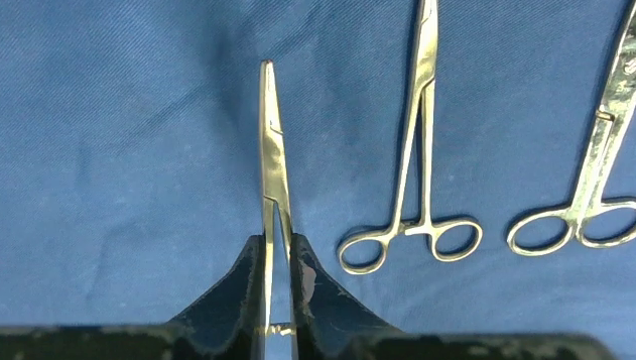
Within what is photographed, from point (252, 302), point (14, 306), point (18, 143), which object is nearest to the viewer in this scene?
point (252, 302)

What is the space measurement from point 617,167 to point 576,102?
0.04m

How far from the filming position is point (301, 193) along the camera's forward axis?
0.16 metres

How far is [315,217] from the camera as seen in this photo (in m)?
0.17

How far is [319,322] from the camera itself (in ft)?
0.25

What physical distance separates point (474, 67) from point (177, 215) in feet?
0.39

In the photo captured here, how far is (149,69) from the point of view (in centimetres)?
12.7

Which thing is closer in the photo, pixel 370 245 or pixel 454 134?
pixel 454 134

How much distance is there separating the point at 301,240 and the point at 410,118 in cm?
5.1

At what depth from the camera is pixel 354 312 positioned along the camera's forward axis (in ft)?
0.27

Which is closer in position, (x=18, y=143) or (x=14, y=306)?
(x=18, y=143)

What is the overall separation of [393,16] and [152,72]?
71 millimetres

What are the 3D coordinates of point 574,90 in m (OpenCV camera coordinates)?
(0.077, -0.027, 0.137)

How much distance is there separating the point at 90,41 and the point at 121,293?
0.447 ft

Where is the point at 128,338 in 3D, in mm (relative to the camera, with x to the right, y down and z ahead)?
(-15, 12, 32)

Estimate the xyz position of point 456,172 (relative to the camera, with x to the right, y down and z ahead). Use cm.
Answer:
(4.9, -0.2, 16.0)

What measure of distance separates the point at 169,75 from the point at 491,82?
96mm

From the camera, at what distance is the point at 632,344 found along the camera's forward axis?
251mm

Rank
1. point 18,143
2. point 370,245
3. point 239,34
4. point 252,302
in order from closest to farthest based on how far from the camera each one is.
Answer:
point 252,302 → point 239,34 → point 18,143 → point 370,245

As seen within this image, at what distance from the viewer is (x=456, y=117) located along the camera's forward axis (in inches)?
5.64

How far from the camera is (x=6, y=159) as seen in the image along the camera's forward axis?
0.15 m

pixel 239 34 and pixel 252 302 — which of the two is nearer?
pixel 252 302

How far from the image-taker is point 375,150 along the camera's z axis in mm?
151
